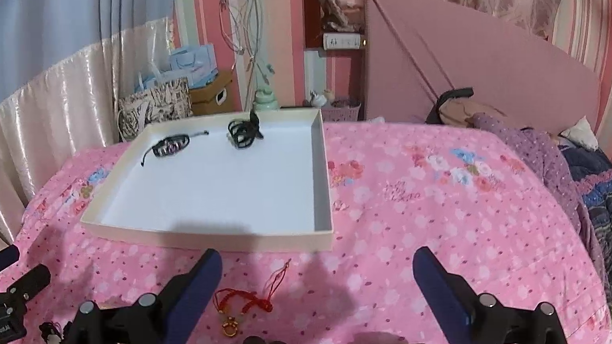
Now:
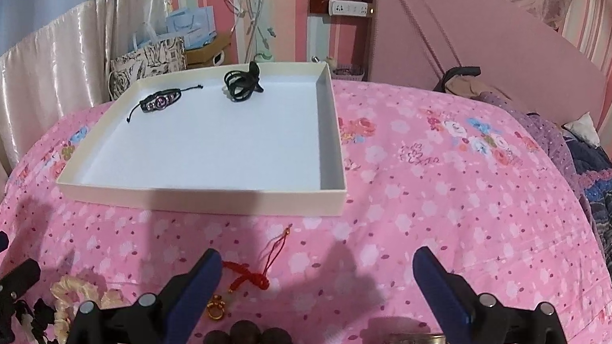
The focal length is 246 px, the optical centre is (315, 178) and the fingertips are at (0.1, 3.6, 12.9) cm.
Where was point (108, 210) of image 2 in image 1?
[131, 247]
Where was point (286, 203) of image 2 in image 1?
[284, 241]
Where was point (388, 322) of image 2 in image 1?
[371, 336]
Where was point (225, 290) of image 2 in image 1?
[238, 312]
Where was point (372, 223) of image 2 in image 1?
[357, 256]
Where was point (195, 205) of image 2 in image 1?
[209, 244]
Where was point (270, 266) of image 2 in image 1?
[273, 293]
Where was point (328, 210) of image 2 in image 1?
[320, 246]
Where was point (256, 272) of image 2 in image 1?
[262, 298]
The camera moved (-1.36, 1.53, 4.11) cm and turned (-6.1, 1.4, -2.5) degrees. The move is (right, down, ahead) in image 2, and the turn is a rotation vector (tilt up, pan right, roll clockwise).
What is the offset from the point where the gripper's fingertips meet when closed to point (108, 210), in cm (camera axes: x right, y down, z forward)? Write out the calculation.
In image 1: (131, 247)
Lens distortion: too large to triangulate
Depth by eye ~ 18.6 cm
Right of the camera ~ -21.6 cm
Down from the camera ~ 3.3 cm
From the fingertips = (right, down, depth) - fingertips = (-21.6, 3.3, 18.6) - (0.1, 3.6, 12.9) = (-21.7, -0.3, 5.7) cm
Is that point where the fingertips would close? no
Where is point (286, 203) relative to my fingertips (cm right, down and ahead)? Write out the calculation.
In image 1: (284, 241)
Lens distortion: small
Corrected for the turn = (284, 241) rotated by (6.1, -1.4, 2.5) degrees = (276, 212)
Disparity in x = 276 - 286 = -10 px
Pixels from centre = 276 - 315 = -39 px
Depth = (focal length * move right - pixels from centre * move ahead) / disparity = (246 * (-1.36) - (-39) * 4.11) / (-10) = (-334.56 - (-160.29)) / (-10) = -174.27 / (-10) = 17.4 cm
Right of the camera = (x - centre x) * depth / focal length = (286 - 315) * 17.4 / 246 = -2.1 cm
Down from the camera = (y - centre y) * depth / focal length = (203 - 178) * 17.4 / 246 = 1.8 cm
From the fingertips = (right, down, depth) - fingertips = (-2.1, 1.8, 17.4) - (0.1, 3.6, 12.9) = (-2.2, -1.8, 4.5) cm
Is that point where the fingertips would close? no
